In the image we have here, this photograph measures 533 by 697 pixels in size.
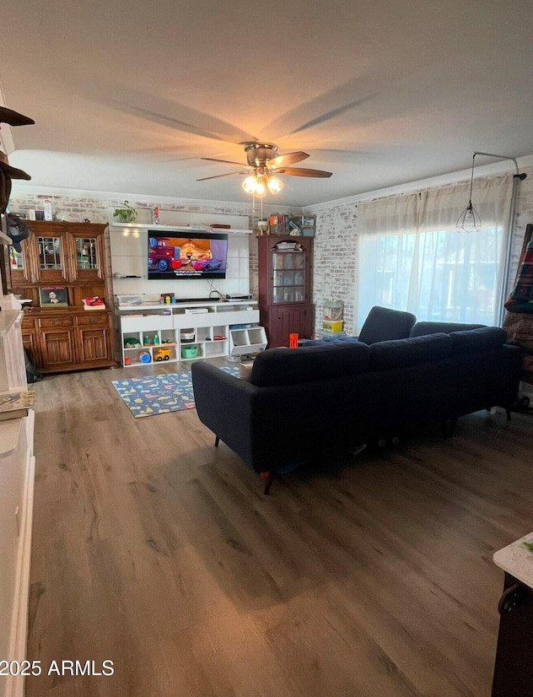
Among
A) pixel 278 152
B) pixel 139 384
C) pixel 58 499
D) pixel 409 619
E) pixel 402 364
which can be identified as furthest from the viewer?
pixel 139 384

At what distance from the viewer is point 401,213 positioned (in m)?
5.15

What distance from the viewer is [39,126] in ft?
9.72

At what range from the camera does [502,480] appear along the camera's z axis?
2.72 metres

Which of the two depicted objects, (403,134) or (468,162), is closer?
(403,134)

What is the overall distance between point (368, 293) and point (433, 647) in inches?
188

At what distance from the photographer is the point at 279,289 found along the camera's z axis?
6.78m

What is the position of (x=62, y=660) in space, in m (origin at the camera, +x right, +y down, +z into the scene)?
(-0.77, 1.17, 1.49)

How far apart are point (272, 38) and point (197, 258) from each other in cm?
450

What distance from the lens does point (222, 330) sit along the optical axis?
260 inches

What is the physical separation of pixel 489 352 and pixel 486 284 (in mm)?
1176

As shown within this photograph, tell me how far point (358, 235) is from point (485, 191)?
1.88 m

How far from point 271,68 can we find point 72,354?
447 centimetres

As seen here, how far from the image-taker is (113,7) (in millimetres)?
1615

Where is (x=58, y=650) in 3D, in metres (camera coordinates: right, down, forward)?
(-0.80, 1.16, 1.52)

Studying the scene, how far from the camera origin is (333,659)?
4.88ft

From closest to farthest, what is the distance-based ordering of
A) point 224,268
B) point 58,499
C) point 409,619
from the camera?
point 409,619 < point 58,499 < point 224,268

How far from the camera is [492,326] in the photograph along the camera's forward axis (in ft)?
12.7

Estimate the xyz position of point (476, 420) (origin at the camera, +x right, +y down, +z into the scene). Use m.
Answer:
(2.04, 0.70, 3.83)

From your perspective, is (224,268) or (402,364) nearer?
(402,364)

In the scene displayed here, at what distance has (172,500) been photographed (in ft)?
8.19

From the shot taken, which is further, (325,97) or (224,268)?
(224,268)

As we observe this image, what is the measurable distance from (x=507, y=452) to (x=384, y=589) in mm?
1914
